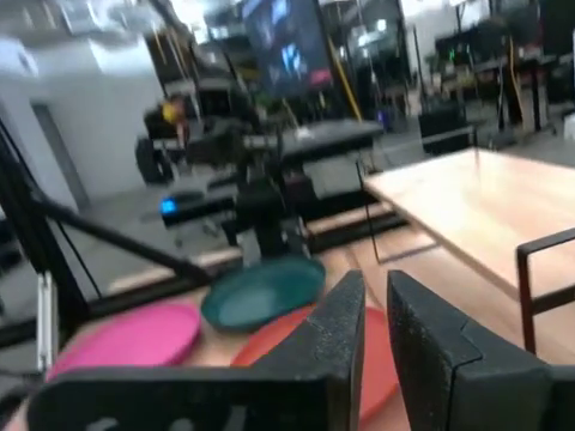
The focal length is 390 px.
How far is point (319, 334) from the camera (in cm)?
6.8
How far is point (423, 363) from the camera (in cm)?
7.7
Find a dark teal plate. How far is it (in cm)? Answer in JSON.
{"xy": [277, 286], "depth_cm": 63.2}
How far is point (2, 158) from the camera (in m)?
0.562
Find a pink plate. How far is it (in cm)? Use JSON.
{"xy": [146, 339], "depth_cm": 57.4}
